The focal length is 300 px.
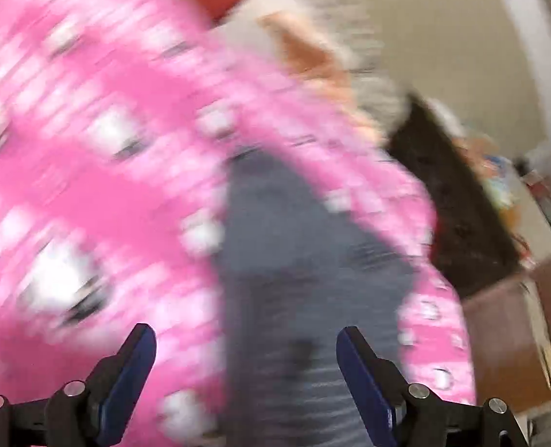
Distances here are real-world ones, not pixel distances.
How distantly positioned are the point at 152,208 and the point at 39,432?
0.183m

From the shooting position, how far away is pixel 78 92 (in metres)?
0.203

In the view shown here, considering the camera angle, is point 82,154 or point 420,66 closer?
point 82,154

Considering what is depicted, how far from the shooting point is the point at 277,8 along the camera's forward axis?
26.57 inches

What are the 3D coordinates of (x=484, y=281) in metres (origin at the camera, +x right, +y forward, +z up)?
(0.691, 0.797, -0.163)

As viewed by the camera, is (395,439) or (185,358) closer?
(395,439)

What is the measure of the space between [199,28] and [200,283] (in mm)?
345

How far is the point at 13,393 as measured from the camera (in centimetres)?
8.8

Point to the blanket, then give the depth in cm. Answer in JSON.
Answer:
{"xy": [31, 182], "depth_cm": 14.9}

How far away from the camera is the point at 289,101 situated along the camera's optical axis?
439 mm

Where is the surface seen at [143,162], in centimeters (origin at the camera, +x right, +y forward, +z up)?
(-10.7, 22.7, 5.3)

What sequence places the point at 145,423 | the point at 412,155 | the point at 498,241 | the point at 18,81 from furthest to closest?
the point at 412,155 > the point at 498,241 > the point at 18,81 > the point at 145,423

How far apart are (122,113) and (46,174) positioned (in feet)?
0.317

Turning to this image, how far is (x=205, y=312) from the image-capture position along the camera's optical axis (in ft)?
0.640

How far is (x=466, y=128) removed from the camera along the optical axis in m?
1.470

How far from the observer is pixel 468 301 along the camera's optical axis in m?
0.724

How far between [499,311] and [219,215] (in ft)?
2.707

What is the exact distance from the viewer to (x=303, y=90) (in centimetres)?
55.2

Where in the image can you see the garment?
[298, 328]
